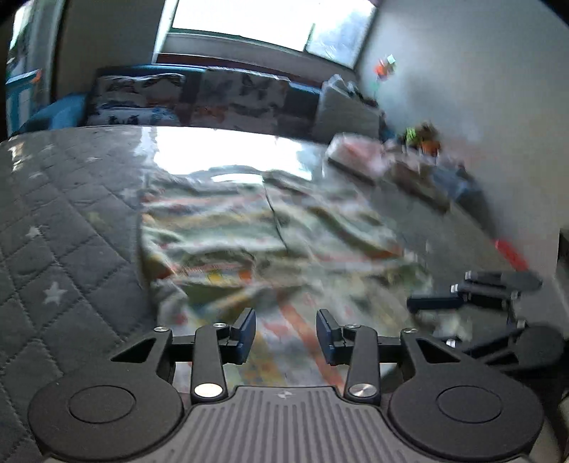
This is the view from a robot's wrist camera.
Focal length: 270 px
Question: What's the distance from my viewpoint to point (x=233, y=116)?
Answer: About 155.7 centimeters

Question: what is distance of point (x=512, y=259) to the camera
Answer: About 102.9 centimeters

Question: Point (x=129, y=114) and point (x=370, y=448): which of them is farther from the lens?
Answer: Point (x=129, y=114)

Question: Could you work out the distance between point (x=280, y=187) and point (x=129, y=114)?
Answer: About 139.0 centimeters

Question: Can you tell how far point (x=150, y=213) is from the camera?
Answer: About 25.0 centimeters

Question: How far away does point (x=280, y=187) sit from the point where this was shot?
Answer: About 37.8 centimeters

